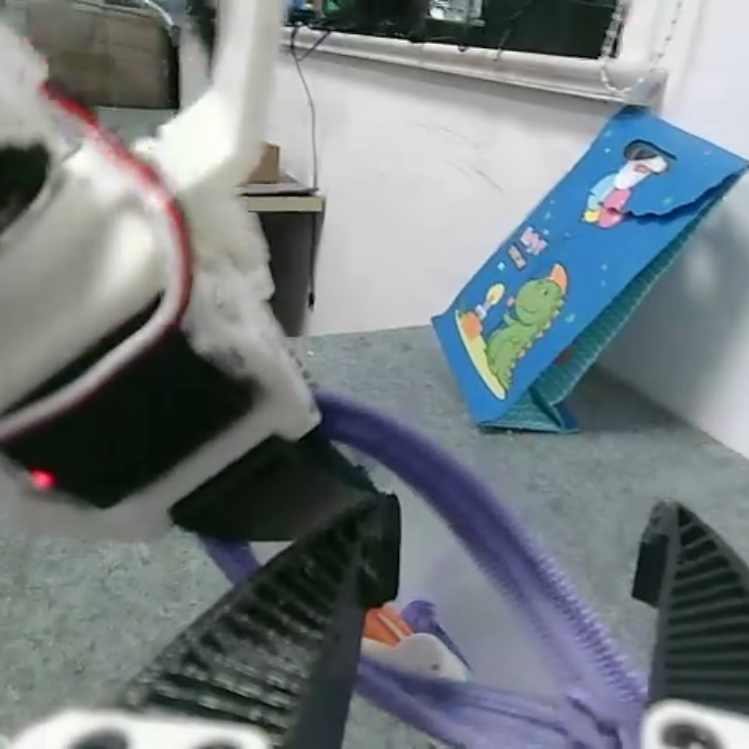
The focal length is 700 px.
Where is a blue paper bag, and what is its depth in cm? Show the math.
Pixel: (579, 283)
Opposite edges: (471, 415), (673, 126)
Apparent size = √((673 - 471)² + (415 - 126)²) = 353 px
Actual size ≈ 27.8 cm
Distance from the camera = focal length × actual size / apparent size = 700 × 27.8 / 353 = 55.1 cm
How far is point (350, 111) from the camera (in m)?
1.14
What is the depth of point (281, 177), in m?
1.32
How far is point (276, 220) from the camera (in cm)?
135.9
